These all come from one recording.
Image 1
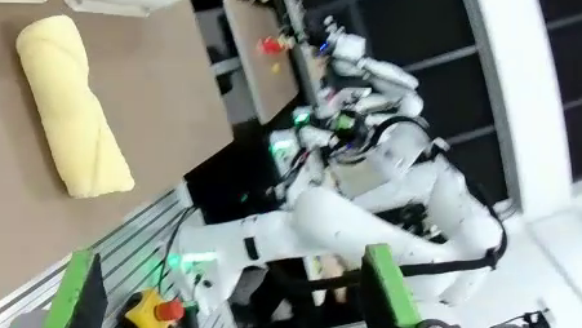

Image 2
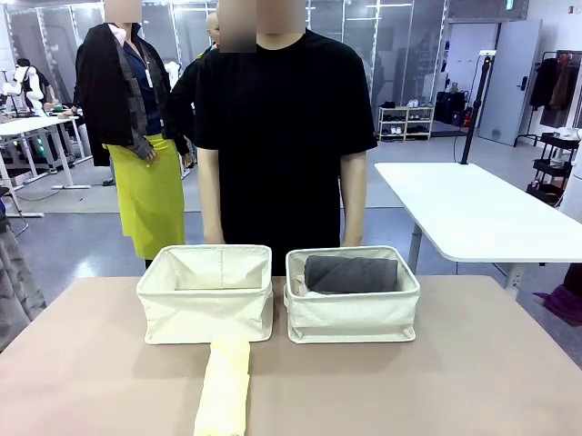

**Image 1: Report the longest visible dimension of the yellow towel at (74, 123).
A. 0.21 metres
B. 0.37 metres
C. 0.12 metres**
A

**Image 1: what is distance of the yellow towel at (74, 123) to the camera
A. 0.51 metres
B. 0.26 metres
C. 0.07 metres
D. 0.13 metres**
A

